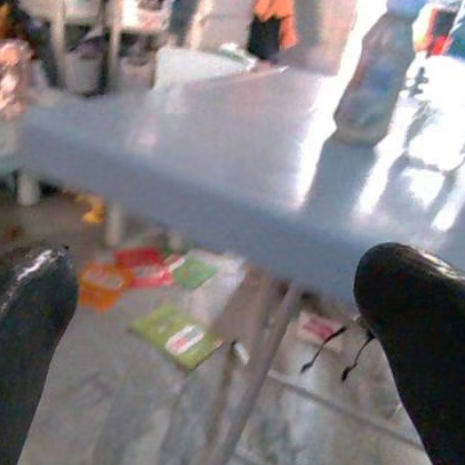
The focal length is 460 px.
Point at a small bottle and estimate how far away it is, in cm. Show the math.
Location: (365, 110)
Opposite edges: (358, 60), (404, 77)
Size in pixels = sqrt((404 - 358)**2 + (77 - 60)**2) = 49 px
Actual size ~ 4.6 cm
Depth = focal length * actual size / size in pixels = 460 * 4.6 / 49 = 43.2 cm
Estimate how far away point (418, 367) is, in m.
0.081
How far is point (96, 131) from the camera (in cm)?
34.8
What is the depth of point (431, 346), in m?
0.078
